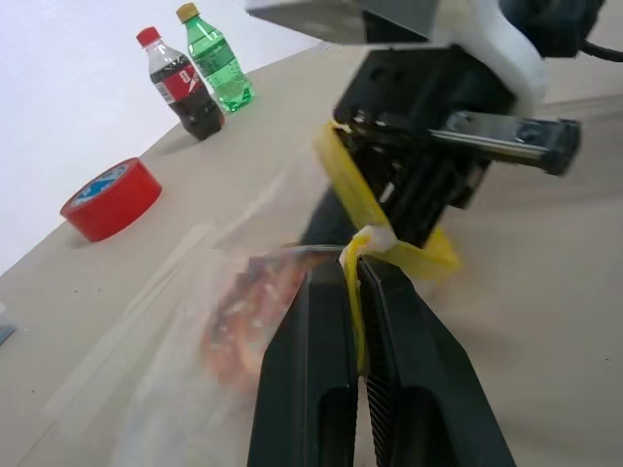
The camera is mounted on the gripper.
[request] Can you tell how far the spot at pixel (273,379) is from the camera? Tell me briefly.
[reply] Roughly 2.5 inches from the viewpoint.
[request] Estimate the camera's range to the spot at pixel (383,326). Tell me briefly.
[reply] Maybe 2.7 inches.
[request] distance the spot at pixel (142,177) and the spot at pixel (94,82)
Tell me briefly.
[reply] 15.7 inches
[request] Range to the spot at pixel (500,22)? Answer in a sentence.
[reply] It's about 4.4 inches away.
[request] When you look at this picture and think about how far things are from the camera, which would you say is nearer, the spot at pixel (94,82) or the spot at pixel (175,449)? Tell me briefly.
[reply] The spot at pixel (175,449).
[request] distance from camera to the spot at pixel (142,177)? Tell me briefly.
[reply] Close to 18.5 inches.
[request] Estimate the camera's range to the spot at pixel (330,146). Tell me briefly.
[reply] About 5.4 inches from the camera.
